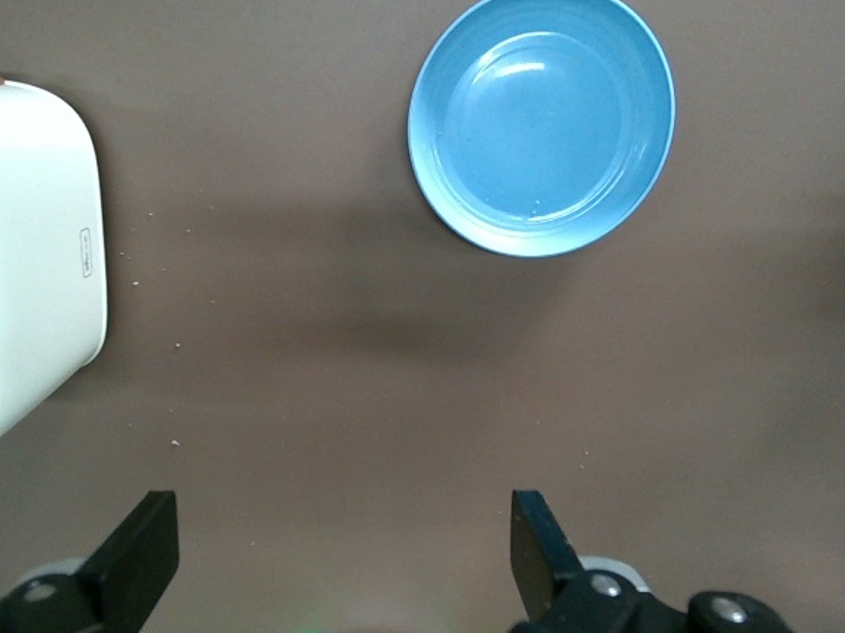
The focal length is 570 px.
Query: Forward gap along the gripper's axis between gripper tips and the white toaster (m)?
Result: 0.18 m.
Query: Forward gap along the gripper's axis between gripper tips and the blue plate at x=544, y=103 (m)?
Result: 0.28 m.
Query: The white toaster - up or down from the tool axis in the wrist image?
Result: Up.
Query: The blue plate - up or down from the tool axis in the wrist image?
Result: Up.
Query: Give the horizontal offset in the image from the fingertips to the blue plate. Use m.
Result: Right: 0.13 m.
